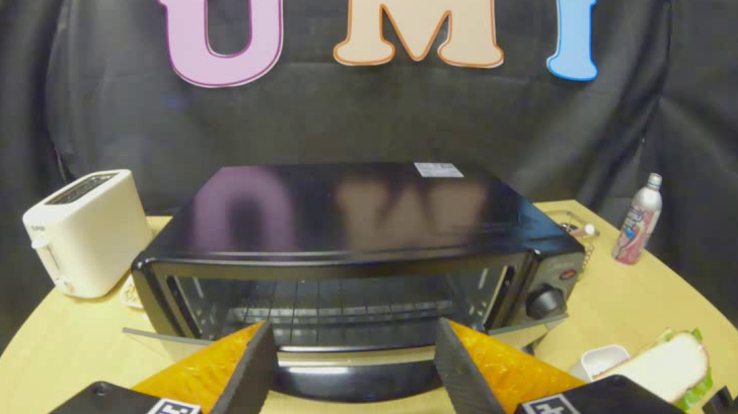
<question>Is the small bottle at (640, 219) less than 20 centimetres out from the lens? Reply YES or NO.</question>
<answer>NO.</answer>
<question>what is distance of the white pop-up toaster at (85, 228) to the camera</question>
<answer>About 32.4 centimetres.</answer>
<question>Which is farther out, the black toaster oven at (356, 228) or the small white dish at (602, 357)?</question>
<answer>The small white dish.</answer>
